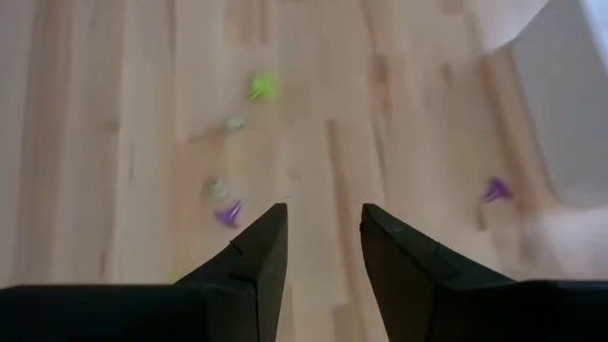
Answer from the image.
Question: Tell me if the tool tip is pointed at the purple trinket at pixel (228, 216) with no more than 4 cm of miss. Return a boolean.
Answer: False

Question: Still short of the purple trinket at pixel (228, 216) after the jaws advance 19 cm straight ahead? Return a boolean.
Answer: False

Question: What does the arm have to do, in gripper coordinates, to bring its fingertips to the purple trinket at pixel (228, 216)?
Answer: Left by 7.0 cm, down by 6.6 cm, forward by 12.3 cm

